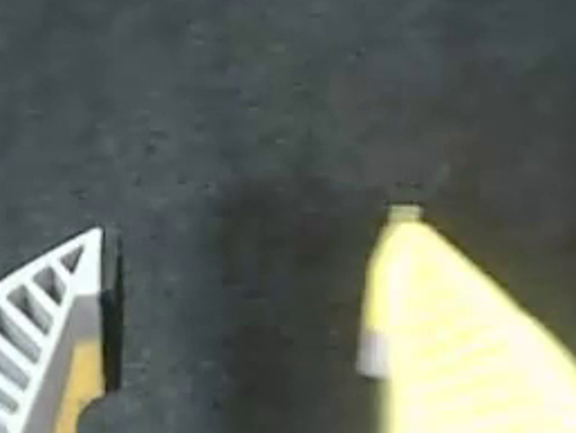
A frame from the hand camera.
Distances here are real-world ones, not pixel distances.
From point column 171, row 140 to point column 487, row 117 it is 2.1 inches.
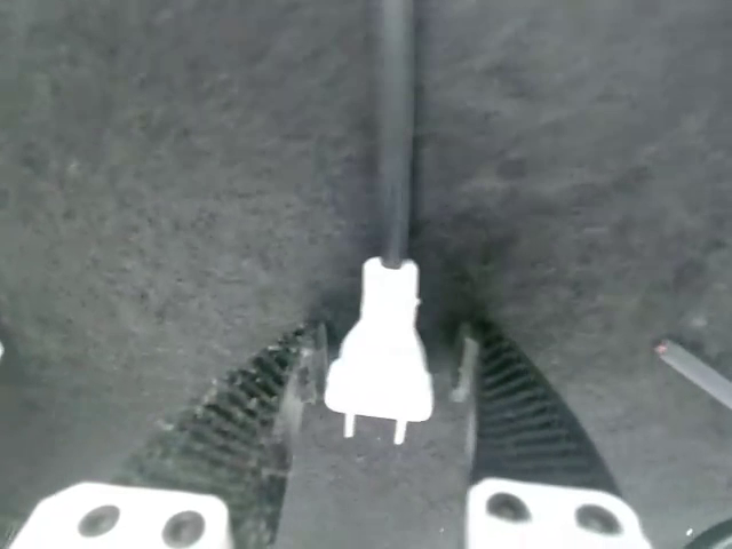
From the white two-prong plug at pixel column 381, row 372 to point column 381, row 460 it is 2.2 inches.
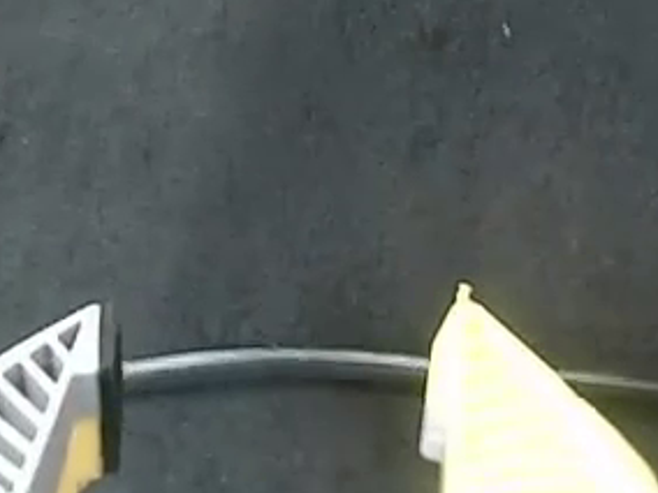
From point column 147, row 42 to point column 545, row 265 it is 3.6 inches.
